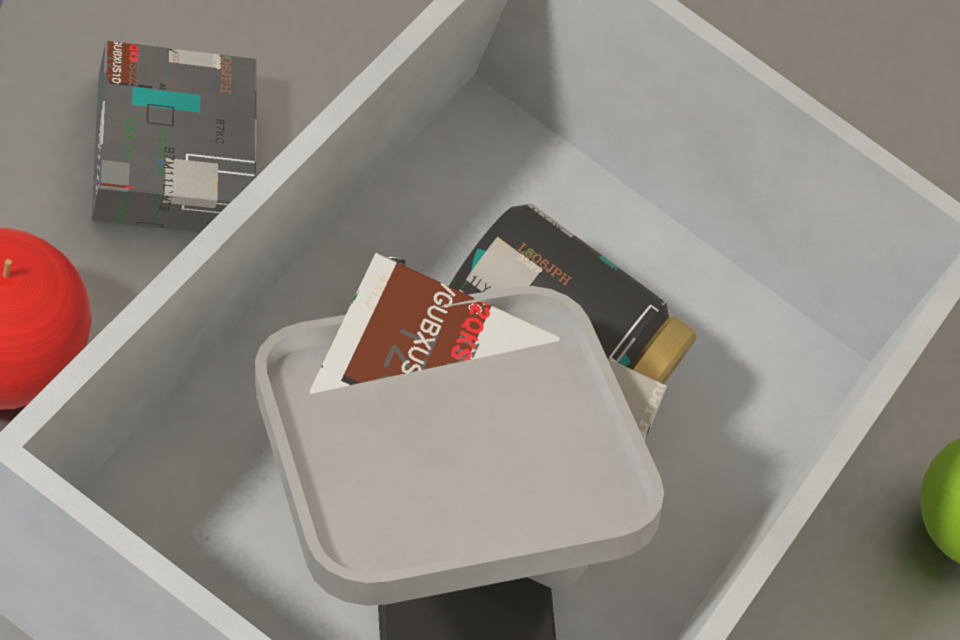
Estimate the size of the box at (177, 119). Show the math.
True size ≈ 8.6 cm
Edge pixels: (166, 227), (185, 50)
Size in the image = √((185 - 166)² + (227 - 50)²) = 178 px
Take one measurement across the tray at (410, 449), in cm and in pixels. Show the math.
True size ≈ 14.1 cm
Edge pixels: (280, 475), (628, 407)
Size in the image = √((628 - 280)² + (475 - 407)²) = 355 px
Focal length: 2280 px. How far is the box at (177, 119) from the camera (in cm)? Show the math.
Distance from the camera = focal length × true size / size in the image = 2280 × 8.6 / 178 = 110.2 cm
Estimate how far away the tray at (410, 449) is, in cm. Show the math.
Distance from the camera = focal length × true size / size in the image = 2280 × 14.1 / 355 = 90.6 cm
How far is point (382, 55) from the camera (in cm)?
97.5
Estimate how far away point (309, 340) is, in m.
0.930
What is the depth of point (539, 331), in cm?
94.2
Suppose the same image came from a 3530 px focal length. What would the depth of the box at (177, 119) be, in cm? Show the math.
Distance from the camera = focal length × true size / size in the image = 3530 × 8.6 / 178 = 170.6 cm
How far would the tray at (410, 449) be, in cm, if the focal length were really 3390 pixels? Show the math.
Distance from the camera = focal length × true size / size in the image = 3390 × 14.1 / 355 = 134.6 cm
